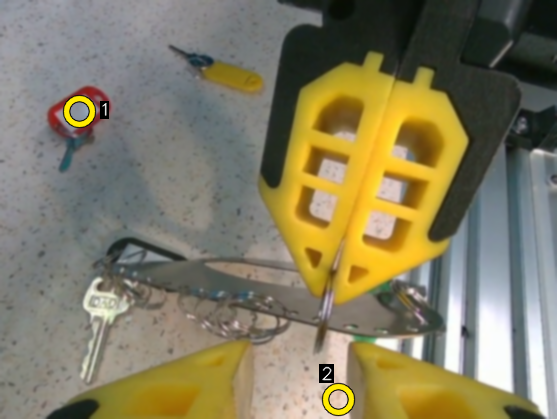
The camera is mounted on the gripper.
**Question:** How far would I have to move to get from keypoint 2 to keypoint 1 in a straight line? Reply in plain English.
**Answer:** Roughly 234 mm in a straight line.

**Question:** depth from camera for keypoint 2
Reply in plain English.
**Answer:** I'd say 193 mm.

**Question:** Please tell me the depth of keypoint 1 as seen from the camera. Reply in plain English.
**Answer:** Roughly 262 mm from the viewpoint.

